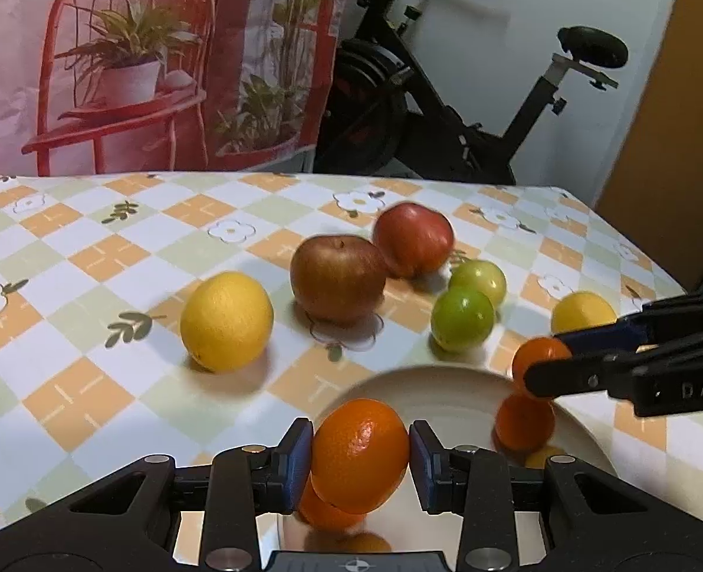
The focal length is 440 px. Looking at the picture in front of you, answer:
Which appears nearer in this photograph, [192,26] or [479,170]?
[192,26]

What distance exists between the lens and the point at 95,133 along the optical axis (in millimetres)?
726

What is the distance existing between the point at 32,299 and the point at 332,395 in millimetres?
246

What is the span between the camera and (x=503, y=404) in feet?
0.805

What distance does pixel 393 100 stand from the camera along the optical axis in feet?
4.343

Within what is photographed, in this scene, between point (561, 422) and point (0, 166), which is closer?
point (561, 422)

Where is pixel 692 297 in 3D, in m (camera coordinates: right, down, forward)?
(0.200, 0.002, 0.204)

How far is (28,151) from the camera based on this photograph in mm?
605

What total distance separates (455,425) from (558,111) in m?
1.175

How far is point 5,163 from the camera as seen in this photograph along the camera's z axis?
56.8 cm

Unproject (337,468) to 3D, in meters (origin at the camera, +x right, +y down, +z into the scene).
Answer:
(-0.005, 0.060, 0.137)

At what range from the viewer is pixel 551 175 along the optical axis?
1.430m

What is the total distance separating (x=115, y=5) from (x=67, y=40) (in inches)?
4.44

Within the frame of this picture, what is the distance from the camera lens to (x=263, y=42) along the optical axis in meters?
0.999

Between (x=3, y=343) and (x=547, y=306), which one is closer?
(x=3, y=343)

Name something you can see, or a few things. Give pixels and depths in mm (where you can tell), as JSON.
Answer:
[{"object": "tangerine", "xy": [360, 455], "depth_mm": 137}, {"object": "cream plate", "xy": [444, 393], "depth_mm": 263}, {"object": "exercise bike", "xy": [431, 101]}]

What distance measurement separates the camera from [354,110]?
4.577 feet

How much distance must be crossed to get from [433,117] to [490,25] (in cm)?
45.7
